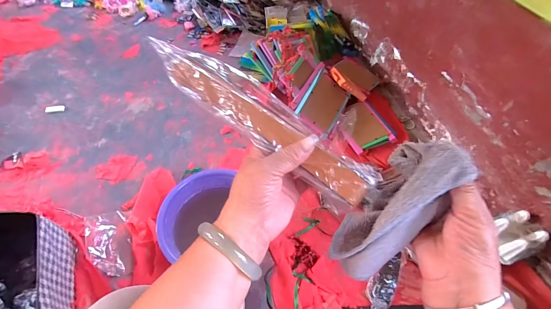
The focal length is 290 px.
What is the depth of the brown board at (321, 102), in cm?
108.0
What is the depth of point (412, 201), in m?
0.263
